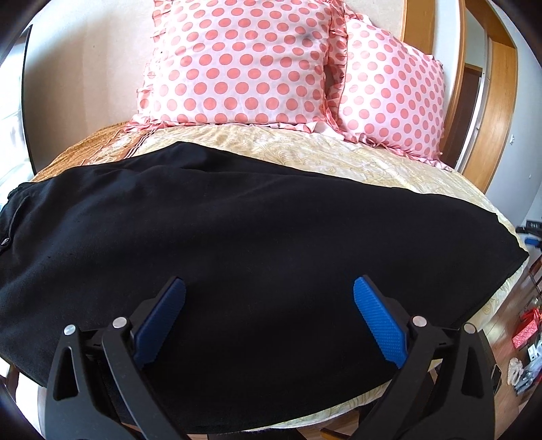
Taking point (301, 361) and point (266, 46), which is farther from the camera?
point (266, 46)

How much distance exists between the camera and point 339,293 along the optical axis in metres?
0.124

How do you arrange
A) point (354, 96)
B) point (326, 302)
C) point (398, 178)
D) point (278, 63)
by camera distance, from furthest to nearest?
point (354, 96) → point (278, 63) → point (398, 178) → point (326, 302)

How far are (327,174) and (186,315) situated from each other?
0.246m

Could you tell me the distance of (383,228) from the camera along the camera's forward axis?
0.553 ft

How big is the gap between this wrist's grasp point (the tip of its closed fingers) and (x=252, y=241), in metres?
0.027

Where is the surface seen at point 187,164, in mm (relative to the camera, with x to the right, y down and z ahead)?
(-87, -59, 200)

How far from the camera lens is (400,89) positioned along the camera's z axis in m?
0.382

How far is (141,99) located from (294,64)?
38.9cm

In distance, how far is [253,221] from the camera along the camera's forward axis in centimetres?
14.9

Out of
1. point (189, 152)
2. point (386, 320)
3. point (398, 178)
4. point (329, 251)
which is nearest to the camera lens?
point (386, 320)

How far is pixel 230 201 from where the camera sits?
0.162 meters

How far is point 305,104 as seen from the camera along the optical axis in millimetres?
418

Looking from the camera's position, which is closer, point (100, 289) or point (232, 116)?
point (100, 289)

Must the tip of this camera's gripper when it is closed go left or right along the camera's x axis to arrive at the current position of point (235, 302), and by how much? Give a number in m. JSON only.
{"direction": "left", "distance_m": 0.020}

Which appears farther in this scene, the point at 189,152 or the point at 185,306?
the point at 189,152

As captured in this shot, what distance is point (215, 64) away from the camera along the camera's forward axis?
343 millimetres

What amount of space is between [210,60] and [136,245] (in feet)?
1.389

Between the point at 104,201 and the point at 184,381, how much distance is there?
0.155 meters

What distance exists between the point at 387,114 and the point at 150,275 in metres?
0.576

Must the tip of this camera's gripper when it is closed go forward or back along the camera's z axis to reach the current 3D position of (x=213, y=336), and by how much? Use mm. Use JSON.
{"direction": "back", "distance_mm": 33}

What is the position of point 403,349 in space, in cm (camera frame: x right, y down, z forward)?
(4.9, 4.7, 5.4)

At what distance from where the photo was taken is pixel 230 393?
0.078 meters

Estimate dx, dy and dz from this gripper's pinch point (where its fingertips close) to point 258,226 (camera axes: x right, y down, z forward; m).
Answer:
(-0.008, -0.031, 0.018)

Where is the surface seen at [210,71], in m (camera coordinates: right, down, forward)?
(-0.127, -0.319, 0.347)

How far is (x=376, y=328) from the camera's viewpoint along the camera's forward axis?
8.1 cm

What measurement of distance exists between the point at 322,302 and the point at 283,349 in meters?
0.039
